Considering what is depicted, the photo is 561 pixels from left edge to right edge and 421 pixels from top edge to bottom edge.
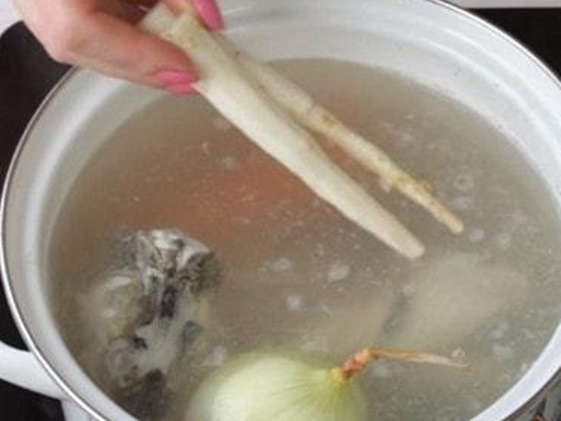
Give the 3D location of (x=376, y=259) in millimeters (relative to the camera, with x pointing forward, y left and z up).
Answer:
(730, -50, -25)

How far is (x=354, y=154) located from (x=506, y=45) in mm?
99

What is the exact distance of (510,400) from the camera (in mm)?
595

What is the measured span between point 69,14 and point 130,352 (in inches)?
6.7

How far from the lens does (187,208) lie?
75 centimetres

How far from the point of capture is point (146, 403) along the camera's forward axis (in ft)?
2.21

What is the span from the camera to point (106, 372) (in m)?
0.68

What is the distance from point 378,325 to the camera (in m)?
0.71

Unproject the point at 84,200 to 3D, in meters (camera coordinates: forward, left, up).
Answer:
(0.74, 0.10, 0.01)

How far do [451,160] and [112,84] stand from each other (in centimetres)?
19

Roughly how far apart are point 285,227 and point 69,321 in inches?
5.0

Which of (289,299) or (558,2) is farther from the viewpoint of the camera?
(558,2)

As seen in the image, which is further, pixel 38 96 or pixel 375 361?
pixel 38 96

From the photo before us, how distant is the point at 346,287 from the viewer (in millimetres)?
721

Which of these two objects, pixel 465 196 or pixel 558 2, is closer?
pixel 465 196

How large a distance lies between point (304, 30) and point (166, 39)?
137 millimetres

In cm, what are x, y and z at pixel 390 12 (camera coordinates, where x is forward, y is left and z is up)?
(75, -6, 11)

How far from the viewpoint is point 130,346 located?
2.26 ft

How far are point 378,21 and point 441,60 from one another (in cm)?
4

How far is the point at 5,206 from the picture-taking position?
66 cm

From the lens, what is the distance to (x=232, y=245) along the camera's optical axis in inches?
29.1
